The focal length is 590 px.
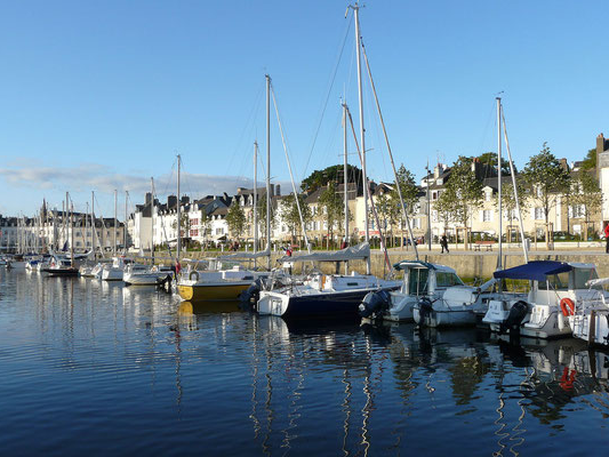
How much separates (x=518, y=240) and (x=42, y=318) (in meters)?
52.2

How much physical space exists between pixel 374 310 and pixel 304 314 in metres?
3.92

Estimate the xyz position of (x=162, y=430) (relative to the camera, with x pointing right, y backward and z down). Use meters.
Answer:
(-2.97, -12.43, 4.23)

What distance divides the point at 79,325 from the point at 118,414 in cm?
1727

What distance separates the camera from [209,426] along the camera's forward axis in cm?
1267

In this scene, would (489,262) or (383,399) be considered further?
(489,262)

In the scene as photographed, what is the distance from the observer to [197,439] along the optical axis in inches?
467

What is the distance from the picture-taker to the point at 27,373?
59.7 ft

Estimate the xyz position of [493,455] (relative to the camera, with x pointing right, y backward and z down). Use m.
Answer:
(3.51, -11.06, 4.23)

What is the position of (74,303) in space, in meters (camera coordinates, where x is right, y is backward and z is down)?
(-15.94, -41.14, 5.20)

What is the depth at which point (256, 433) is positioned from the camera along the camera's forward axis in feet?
40.1

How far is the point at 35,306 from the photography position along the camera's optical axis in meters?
38.8

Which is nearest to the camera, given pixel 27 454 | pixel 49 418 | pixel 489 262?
pixel 27 454

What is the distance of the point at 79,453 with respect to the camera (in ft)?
36.6

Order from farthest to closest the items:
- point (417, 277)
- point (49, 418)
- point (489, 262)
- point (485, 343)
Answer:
point (489, 262) > point (417, 277) > point (485, 343) > point (49, 418)

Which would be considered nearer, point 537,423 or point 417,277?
point 537,423

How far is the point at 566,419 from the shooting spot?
43.4 ft

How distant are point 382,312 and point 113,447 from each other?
1946 centimetres

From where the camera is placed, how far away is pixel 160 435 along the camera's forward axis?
1206 cm

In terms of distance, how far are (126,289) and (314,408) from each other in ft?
140

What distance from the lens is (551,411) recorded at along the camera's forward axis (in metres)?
13.8

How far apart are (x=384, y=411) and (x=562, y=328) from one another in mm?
12433

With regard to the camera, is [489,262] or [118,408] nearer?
[118,408]
